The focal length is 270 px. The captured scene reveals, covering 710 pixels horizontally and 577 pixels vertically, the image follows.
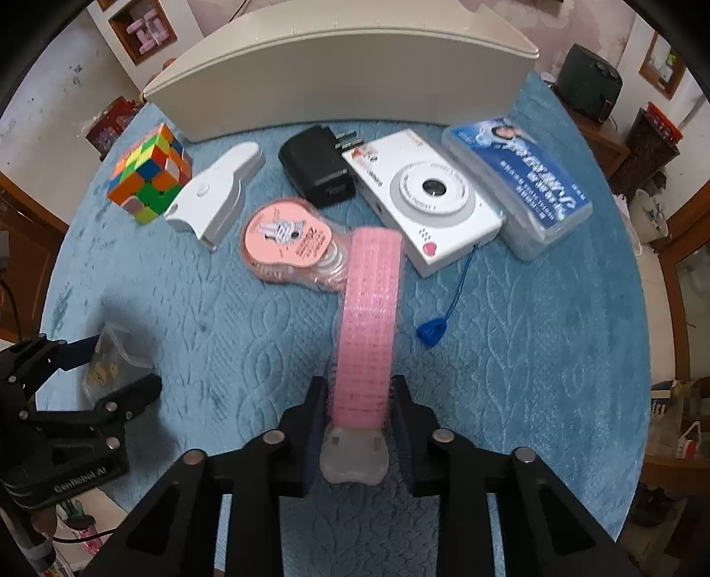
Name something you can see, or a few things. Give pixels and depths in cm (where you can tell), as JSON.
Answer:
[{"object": "pink hair roller", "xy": [368, 328], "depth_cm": 10.4}, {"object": "blue-labelled clear case", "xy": [519, 182]}]

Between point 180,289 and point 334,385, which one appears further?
point 180,289

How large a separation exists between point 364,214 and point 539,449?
0.539 ft

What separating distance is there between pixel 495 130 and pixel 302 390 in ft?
0.610

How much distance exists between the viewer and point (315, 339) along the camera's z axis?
13.5 centimetres

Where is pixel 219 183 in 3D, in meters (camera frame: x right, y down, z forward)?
(-0.091, -0.085, 0.148)

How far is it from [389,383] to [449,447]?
1.47 inches

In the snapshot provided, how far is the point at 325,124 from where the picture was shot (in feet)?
0.581

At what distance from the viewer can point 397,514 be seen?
10.9 cm

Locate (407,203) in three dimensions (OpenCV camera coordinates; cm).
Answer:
(2.4, -5.4, 12.5)

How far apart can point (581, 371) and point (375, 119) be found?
0.727 ft

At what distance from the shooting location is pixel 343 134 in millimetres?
151

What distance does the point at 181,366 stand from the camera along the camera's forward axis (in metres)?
0.139

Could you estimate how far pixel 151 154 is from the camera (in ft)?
0.409

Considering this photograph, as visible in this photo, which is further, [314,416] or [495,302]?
[495,302]

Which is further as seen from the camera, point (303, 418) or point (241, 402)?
point (241, 402)

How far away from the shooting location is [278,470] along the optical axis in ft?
0.217

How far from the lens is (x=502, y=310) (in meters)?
0.129
